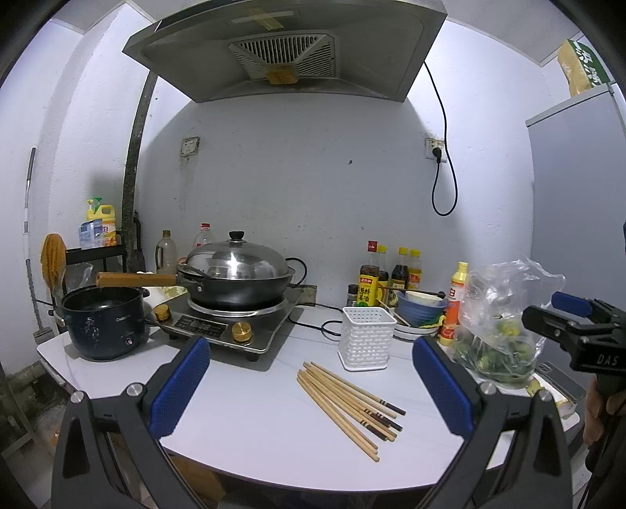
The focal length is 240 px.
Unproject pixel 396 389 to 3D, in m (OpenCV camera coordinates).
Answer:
(0.172, 0.242, 0.409)

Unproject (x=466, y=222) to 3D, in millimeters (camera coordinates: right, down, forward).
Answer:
(610, -171, 780)

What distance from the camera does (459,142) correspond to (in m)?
0.731

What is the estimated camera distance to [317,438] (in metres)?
0.290

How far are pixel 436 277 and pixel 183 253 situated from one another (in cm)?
104.9

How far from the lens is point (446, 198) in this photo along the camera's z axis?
77.9cm

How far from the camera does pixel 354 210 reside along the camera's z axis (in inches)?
32.91

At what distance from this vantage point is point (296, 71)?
0.619 metres

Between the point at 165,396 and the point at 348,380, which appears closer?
the point at 165,396

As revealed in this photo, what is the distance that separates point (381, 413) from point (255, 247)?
1.631 ft

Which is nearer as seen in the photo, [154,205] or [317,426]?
[317,426]

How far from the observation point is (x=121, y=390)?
30.0 centimetres

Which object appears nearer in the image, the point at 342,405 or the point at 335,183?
the point at 342,405

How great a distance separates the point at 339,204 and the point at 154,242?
2.815 ft

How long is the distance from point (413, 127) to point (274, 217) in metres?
0.649

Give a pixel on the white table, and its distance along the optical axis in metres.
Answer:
(254, 415), 0.328 metres

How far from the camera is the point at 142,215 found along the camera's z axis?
3.132 ft

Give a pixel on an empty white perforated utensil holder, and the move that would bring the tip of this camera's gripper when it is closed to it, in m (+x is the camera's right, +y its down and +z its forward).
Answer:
(367,339), offset (0.117, 0.113, 0.334)

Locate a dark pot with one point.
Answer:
(104,327)

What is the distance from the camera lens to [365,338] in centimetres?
46.4

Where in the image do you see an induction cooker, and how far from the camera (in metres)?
(235, 325), 0.453 metres

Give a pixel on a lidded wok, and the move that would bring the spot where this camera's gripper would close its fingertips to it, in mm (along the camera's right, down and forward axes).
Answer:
(235, 274), offset (-167, -17, 393)
